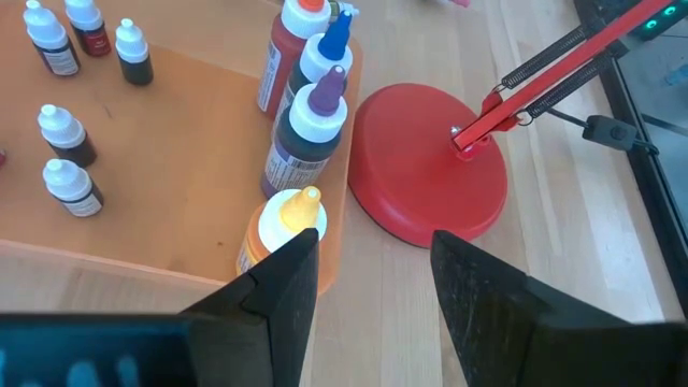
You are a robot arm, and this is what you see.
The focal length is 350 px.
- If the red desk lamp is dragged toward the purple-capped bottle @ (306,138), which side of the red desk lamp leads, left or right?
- Left.
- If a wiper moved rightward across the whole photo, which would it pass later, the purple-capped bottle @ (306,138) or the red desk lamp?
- The red desk lamp.
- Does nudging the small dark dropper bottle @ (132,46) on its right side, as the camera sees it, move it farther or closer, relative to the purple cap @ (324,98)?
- Farther.
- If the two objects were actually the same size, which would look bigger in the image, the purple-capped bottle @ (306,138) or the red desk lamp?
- The purple-capped bottle.
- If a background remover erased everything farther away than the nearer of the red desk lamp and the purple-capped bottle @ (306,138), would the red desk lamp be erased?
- Yes.
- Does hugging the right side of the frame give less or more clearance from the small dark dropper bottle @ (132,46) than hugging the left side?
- More.
